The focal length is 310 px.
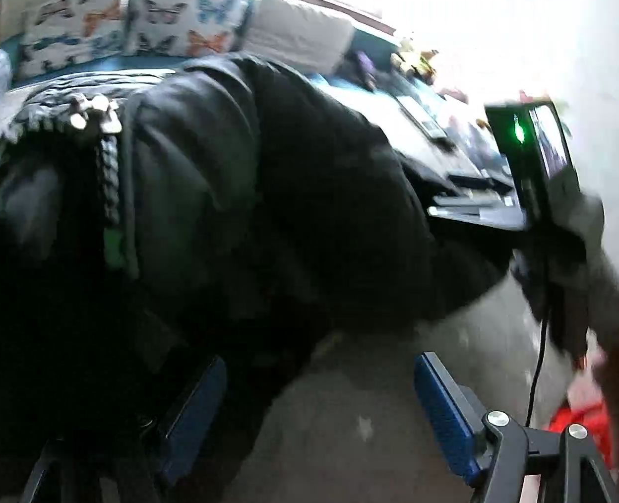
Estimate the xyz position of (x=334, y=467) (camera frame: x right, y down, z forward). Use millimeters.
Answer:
(17, 160, 187)

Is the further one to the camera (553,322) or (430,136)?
(430,136)

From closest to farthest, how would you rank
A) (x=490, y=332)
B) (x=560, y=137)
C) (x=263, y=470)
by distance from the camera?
(x=560, y=137)
(x=263, y=470)
(x=490, y=332)

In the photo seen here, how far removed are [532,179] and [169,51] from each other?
72.20 inches

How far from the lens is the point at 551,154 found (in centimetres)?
12.6

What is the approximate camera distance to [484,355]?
0.31 meters

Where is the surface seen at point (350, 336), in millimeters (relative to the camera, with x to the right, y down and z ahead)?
(37, 76, 267)

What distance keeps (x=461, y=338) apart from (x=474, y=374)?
4.6 centimetres

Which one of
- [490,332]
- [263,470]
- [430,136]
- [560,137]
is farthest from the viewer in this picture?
[430,136]

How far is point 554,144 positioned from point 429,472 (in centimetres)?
27.0

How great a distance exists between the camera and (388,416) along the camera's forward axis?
227mm

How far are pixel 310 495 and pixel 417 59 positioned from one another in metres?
2.08

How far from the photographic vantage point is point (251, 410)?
7.73 inches

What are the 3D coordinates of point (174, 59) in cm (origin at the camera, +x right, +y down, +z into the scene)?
(-76.0, -108.9, 135.7)

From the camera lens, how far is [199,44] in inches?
52.85

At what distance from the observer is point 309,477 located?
17.7 centimetres

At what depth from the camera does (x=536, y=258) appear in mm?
185

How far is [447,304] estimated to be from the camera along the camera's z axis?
0.848ft

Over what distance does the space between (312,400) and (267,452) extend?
0.180 feet

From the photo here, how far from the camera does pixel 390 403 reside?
236 mm

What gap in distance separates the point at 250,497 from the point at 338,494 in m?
0.07

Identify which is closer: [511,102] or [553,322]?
[511,102]

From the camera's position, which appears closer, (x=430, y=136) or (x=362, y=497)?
(x=362, y=497)
